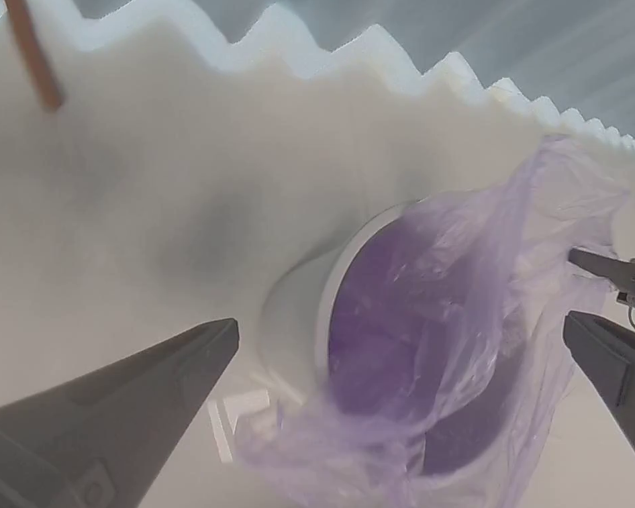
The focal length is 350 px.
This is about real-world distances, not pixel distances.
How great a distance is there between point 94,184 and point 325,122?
33.8 cm

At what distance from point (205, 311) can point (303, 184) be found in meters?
0.214

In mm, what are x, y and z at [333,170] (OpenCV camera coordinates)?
(23, -125, 521)

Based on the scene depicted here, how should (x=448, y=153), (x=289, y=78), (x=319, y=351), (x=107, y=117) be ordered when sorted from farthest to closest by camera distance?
(x=448, y=153), (x=289, y=78), (x=107, y=117), (x=319, y=351)

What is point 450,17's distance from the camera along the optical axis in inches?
18.05

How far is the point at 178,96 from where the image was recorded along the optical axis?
1.427 feet

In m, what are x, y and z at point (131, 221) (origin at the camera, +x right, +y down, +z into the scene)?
(-0.221, -0.028, 0.403)

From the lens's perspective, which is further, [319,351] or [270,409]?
[270,409]

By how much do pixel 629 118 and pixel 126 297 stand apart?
1.555m

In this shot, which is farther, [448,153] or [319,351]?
[448,153]

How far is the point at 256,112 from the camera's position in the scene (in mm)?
481

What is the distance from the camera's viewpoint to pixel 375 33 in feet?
1.886

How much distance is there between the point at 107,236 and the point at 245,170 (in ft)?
0.627

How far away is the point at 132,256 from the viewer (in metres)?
0.401

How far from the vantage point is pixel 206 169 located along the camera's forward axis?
17.50 inches

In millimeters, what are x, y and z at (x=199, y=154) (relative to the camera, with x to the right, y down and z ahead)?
(-158, -122, 443)

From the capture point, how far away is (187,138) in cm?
43.8

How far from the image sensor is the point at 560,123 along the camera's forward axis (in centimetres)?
84.3

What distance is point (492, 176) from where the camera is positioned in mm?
670

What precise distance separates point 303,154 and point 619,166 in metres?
1.321

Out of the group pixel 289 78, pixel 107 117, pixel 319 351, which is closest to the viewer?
pixel 319 351
